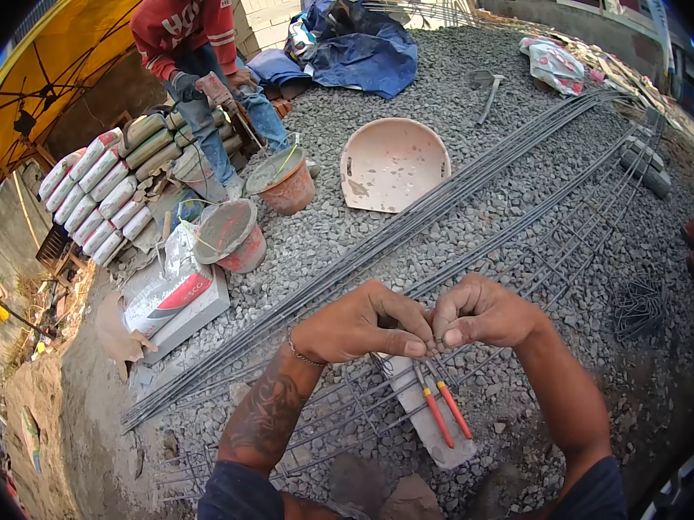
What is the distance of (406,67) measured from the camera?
1144 mm

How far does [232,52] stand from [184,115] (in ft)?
1.244

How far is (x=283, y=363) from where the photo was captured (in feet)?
0.805

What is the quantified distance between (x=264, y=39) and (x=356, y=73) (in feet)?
3.886

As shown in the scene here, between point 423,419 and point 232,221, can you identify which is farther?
point 232,221

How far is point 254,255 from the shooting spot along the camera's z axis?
948 millimetres

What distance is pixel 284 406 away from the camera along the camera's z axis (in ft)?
0.812

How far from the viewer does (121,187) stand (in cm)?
117.1

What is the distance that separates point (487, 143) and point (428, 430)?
44.25 inches

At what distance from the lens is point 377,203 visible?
3.183ft

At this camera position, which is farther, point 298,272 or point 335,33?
point 335,33

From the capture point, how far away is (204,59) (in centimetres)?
76.8

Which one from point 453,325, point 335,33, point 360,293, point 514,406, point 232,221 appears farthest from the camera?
point 335,33

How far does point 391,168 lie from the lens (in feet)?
3.410

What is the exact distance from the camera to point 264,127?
104.1cm

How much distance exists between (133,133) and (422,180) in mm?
1638

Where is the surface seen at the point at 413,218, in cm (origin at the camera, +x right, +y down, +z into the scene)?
(21.9, -13.7, 86.0)

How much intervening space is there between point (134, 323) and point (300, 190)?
85.8cm

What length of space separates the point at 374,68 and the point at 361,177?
0.822 metres

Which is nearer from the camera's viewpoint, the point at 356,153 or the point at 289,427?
the point at 289,427

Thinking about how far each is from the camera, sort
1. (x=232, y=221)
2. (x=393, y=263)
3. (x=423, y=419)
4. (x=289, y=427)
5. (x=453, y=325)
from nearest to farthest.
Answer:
1. (x=453, y=325)
2. (x=289, y=427)
3. (x=423, y=419)
4. (x=393, y=263)
5. (x=232, y=221)

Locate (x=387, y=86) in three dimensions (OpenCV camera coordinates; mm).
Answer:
(216, -959, 1232)

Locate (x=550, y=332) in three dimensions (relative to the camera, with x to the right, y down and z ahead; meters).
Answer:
(0.205, 0.072, 0.203)
